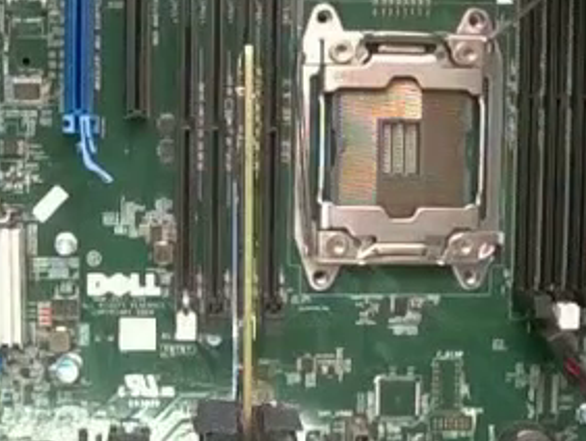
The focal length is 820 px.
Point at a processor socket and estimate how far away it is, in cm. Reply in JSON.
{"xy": [397, 136], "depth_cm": 29.8}
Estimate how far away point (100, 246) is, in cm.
29.8
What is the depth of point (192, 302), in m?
0.295
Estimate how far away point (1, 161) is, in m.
0.295
